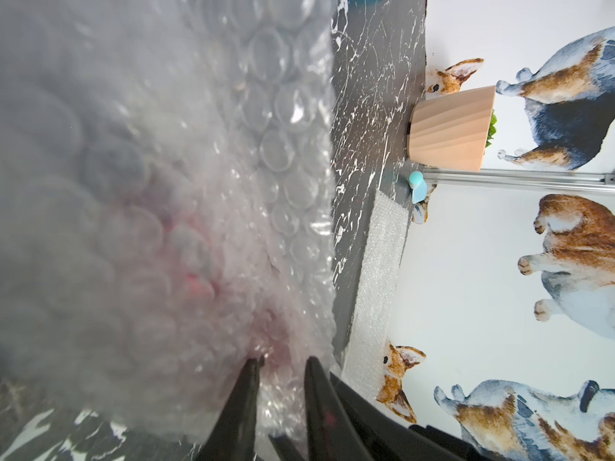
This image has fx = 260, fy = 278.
Out of the surface at (557, 70) and the surface at (492, 325), closest to the camera is the surface at (557, 70).
Seen from the camera, the surface at (472, 224) lies further off than the surface at (347, 69) by about 51.6 cm.
Along the camera's viewing axis, the surface at (339, 445) is 6.3 cm out.
The surface at (457, 111) is at a depth of 45.9 cm.
Seen from the camera, the surface at (531, 397) lies at a depth of 57.0 cm.
As the crow flies, the surface at (457, 111) to the surface at (347, 69) is 30.6 cm.
